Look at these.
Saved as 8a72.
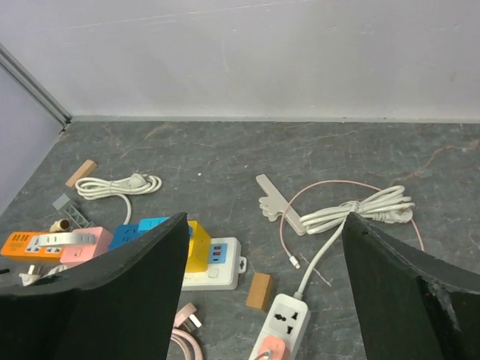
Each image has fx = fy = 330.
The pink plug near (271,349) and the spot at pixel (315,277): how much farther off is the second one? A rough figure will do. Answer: 11 centimetres
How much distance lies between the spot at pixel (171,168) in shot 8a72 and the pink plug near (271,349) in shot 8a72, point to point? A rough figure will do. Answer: 44 centimetres
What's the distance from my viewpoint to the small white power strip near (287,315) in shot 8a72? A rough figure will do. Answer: 44 centimetres
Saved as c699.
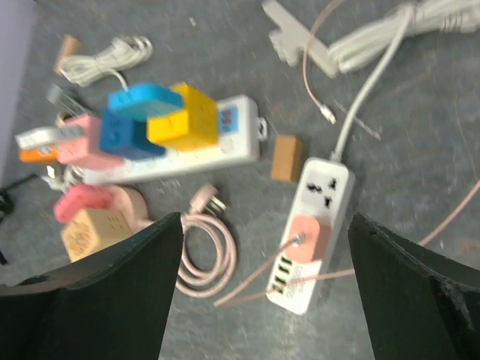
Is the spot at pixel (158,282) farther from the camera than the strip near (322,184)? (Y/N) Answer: N
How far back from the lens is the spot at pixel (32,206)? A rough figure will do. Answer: 65 centimetres
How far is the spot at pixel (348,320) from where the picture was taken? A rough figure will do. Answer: 33 centimetres
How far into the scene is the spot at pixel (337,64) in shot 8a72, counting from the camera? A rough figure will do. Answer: 58 centimetres
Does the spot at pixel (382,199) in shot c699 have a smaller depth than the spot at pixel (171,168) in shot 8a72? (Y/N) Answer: Y
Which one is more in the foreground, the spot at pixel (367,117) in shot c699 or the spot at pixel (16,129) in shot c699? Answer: the spot at pixel (367,117) in shot c699
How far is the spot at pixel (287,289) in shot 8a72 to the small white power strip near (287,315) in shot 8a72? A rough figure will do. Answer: 6 centimetres
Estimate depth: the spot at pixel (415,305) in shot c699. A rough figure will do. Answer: 8 centimetres
